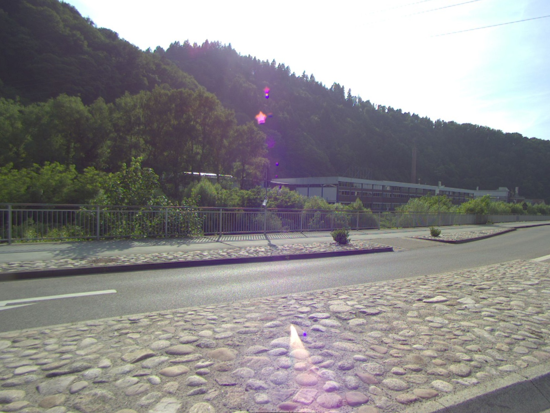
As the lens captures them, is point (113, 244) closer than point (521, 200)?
Yes

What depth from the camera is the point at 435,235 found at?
57.1 feet

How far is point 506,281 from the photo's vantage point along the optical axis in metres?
5.95

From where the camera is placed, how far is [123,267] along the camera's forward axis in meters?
8.11

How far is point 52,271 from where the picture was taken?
7595 mm

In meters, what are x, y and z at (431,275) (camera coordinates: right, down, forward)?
(3.10, 1.31, 6.61)

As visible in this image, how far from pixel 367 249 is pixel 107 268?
8.53 meters

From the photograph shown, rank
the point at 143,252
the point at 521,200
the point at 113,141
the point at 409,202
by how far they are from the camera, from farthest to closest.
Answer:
1. the point at 409,202
2. the point at 113,141
3. the point at 521,200
4. the point at 143,252

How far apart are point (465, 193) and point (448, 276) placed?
1461 inches

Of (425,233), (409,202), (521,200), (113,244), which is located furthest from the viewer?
(409,202)

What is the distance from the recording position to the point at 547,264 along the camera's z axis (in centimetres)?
792

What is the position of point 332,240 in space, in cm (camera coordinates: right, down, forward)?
(225, 128, 1313)

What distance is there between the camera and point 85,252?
922 centimetres

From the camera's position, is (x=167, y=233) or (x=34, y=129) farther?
(x=34, y=129)

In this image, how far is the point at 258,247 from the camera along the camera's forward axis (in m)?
11.0

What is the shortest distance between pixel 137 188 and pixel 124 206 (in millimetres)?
1829

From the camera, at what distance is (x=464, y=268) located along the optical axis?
7564mm

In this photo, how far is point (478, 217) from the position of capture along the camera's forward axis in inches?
1462

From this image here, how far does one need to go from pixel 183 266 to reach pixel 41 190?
123 ft

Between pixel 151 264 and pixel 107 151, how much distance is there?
68.7 m

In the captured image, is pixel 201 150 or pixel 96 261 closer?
pixel 96 261

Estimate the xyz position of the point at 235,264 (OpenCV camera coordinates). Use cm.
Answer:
(-100, 143, 873)

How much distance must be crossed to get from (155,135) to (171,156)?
5154mm
